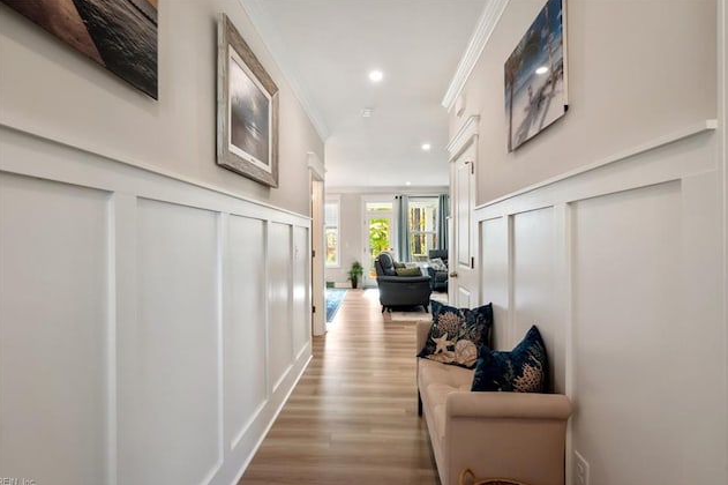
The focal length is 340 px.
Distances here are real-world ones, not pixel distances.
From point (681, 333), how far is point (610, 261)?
296 mm

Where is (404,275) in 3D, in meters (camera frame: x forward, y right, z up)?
(5.92, 0.71, -0.58)

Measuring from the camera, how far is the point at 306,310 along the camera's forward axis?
339cm

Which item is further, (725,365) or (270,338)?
(270,338)

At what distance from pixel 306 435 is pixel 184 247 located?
4.87 ft

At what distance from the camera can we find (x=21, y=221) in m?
0.70

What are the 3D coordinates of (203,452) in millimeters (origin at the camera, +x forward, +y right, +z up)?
(1433, -683, -891)

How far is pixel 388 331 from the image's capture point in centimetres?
457

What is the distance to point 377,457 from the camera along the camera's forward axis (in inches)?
75.1

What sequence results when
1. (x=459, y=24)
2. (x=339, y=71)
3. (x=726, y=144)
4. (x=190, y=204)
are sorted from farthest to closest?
(x=339, y=71)
(x=459, y=24)
(x=190, y=204)
(x=726, y=144)

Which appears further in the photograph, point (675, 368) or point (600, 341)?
point (600, 341)

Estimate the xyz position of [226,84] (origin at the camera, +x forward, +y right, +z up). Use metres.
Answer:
(1.59, -0.65, 0.74)

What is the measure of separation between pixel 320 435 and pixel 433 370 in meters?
0.84

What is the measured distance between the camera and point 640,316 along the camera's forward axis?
94cm

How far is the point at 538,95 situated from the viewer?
149 cm

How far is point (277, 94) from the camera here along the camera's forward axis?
2.33 meters

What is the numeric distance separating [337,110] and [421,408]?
9.68 feet

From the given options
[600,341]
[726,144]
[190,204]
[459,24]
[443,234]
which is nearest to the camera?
[726,144]

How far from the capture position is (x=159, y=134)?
45.4 inches

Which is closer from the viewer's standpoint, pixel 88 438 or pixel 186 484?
pixel 88 438

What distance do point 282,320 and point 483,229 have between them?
5.39 ft

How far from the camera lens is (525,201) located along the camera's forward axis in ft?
5.38

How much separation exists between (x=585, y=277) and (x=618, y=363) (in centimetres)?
29
